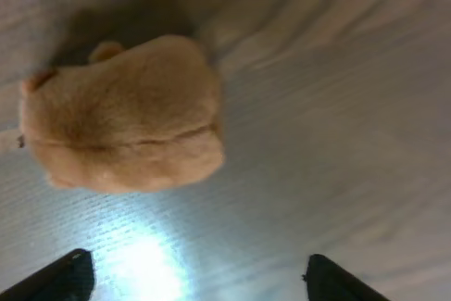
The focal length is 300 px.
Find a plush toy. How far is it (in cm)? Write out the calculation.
Location: (120, 123)
Opposite edges: (20, 119), (219, 111)
Apparent size = sqrt((219 - 20)^2 + (119 - 111)^2) = 199 px
Real size ≈ 10.1 cm
Depth = focal length * real size / apparent size = 300 * 10.1 / 199 = 15.2 cm
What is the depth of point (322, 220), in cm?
25.0
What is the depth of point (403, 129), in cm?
23.8
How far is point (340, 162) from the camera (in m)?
0.239
